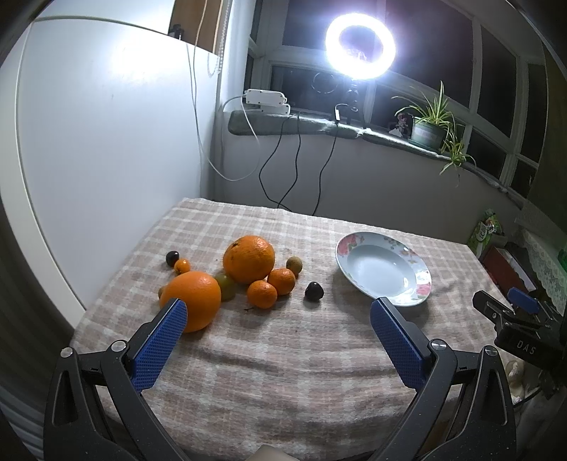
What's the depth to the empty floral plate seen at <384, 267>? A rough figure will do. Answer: 35 cm
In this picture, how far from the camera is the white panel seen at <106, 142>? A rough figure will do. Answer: 23 cm
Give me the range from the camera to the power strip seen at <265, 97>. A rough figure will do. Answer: 60 cm
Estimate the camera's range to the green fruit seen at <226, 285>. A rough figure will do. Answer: 27 cm
